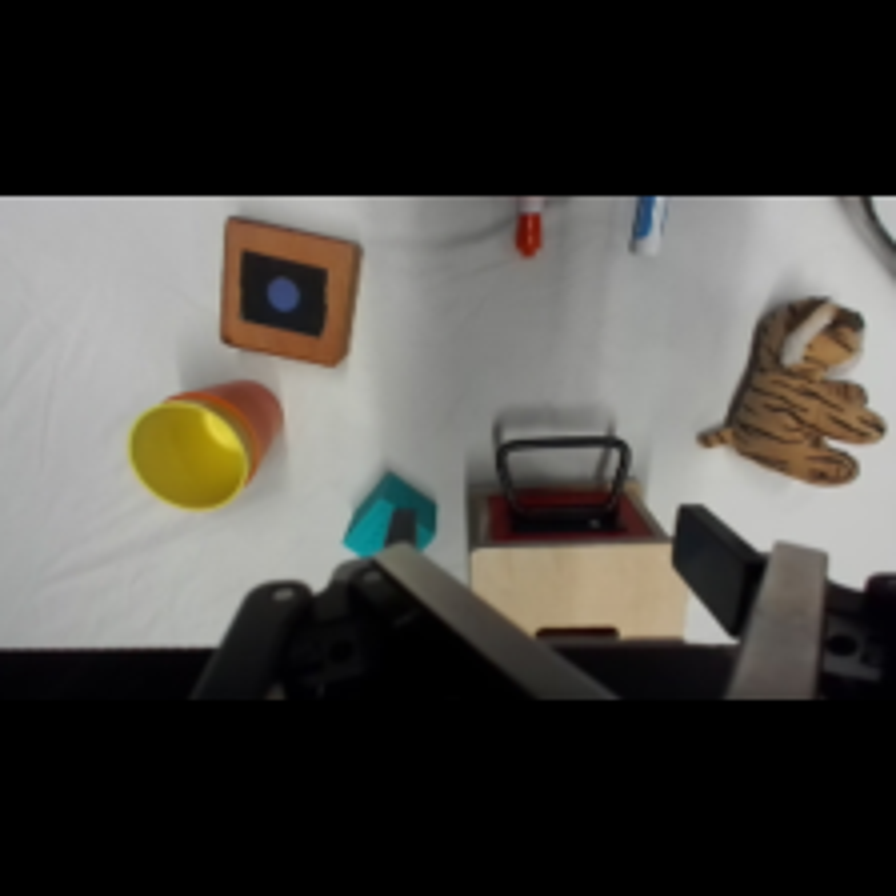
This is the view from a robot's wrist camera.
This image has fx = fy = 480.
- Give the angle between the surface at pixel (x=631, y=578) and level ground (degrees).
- Approx. 3°
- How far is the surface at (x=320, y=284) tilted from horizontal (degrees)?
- Approx. 0°
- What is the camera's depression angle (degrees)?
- Approx. 70°
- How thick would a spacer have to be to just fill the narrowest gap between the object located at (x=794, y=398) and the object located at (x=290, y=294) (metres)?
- Approx. 0.30 meters
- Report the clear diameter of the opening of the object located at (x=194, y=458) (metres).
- Approx. 0.08 meters
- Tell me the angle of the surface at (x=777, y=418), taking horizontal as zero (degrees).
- Approx. 44°
